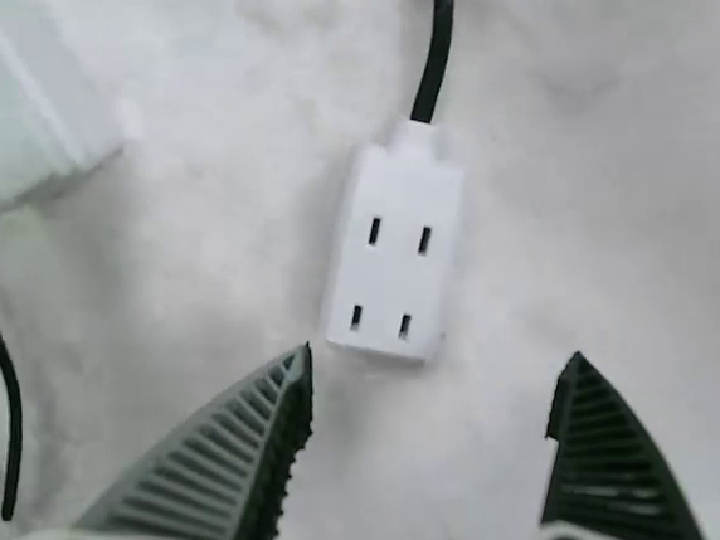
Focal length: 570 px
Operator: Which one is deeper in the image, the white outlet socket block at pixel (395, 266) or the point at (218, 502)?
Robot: The white outlet socket block at pixel (395, 266)
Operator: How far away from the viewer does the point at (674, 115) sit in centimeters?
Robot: 14.0 centimetres
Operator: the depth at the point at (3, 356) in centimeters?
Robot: 15.9 centimetres
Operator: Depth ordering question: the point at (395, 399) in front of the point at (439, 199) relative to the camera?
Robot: No
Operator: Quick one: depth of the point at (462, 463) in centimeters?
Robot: 17.6 centimetres
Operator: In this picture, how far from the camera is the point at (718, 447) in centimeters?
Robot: 17.0 centimetres
